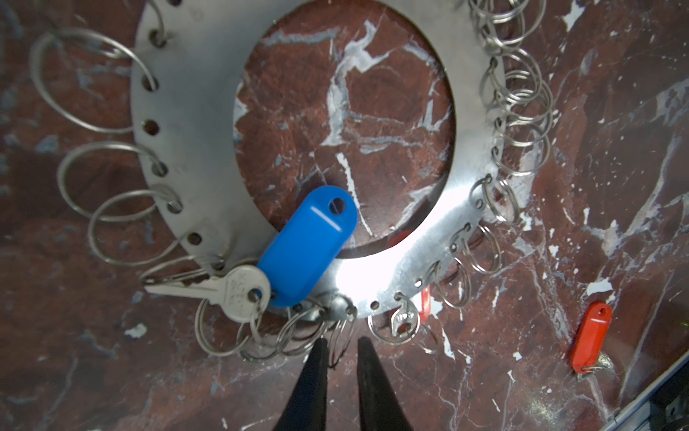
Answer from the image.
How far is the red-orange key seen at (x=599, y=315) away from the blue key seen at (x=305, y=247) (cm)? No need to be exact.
22 cm

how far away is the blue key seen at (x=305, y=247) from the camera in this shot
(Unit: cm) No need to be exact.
9 cm

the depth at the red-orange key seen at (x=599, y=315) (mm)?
169 mm

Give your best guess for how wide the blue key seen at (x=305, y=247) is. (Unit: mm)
22 mm

